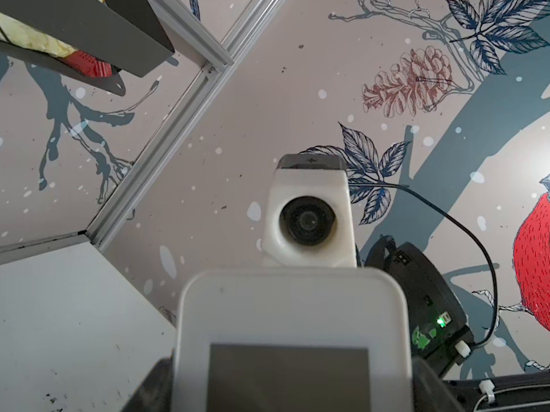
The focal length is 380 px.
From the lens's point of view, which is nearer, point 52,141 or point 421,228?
point 52,141

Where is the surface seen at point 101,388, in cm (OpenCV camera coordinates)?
(-21.8, 21.2, 53.0)

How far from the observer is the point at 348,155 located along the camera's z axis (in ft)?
2.353

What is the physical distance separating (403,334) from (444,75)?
27.64 inches

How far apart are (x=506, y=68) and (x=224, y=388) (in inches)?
29.78

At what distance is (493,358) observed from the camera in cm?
70.7

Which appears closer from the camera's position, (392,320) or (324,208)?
(392,320)

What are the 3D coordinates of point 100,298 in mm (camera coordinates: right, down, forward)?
(-278, 134, 653)

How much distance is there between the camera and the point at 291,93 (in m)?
0.730

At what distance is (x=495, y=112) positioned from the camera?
0.660 metres

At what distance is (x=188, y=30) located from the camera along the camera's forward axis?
0.544m

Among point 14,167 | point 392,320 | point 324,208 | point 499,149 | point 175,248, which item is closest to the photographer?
point 392,320

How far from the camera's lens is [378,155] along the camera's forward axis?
0.707 metres

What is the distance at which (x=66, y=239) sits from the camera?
0.729m

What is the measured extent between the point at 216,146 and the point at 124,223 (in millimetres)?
248

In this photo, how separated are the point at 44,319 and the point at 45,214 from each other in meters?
0.182

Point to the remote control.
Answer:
[289, 324]

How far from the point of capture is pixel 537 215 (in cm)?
66.7
